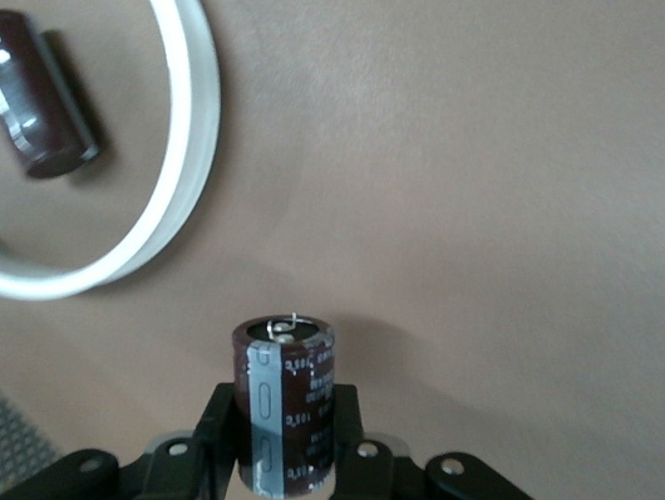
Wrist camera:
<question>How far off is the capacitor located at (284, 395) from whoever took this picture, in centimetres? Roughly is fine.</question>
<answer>14</answer>
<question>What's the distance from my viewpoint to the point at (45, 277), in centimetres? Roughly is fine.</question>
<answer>20</answer>
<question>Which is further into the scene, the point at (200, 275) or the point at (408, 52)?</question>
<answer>point at (200, 275)</answer>
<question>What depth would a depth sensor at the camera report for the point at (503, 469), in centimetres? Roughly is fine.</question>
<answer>19</answer>
